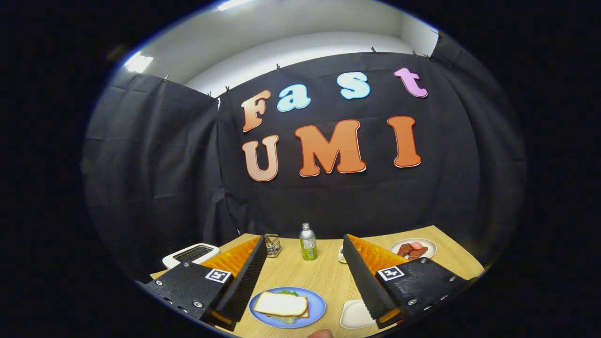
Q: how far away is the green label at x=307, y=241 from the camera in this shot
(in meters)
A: 0.534 meters
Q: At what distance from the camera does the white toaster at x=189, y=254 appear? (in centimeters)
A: 31.7 centimeters
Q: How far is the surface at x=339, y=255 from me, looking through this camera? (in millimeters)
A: 535 millimeters
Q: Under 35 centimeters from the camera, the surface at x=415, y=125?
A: No
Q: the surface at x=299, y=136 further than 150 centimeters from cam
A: No
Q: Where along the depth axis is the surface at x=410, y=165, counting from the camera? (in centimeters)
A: 66.7 centimeters
